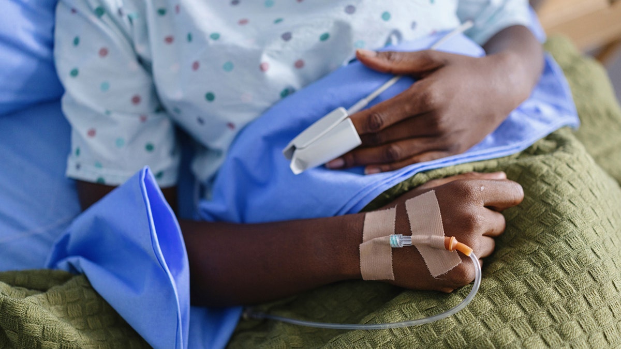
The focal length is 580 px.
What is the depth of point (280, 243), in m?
0.451
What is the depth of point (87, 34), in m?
0.483
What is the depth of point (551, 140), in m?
0.511
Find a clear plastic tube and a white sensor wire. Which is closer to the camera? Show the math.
Clear plastic tube: at (387, 324), depth ≈ 39.5 cm
White sensor wire: at (397, 77), depth ≈ 47.8 cm
Compare the depths: 39.5 < 47.8
Closer to the camera: clear plastic tube
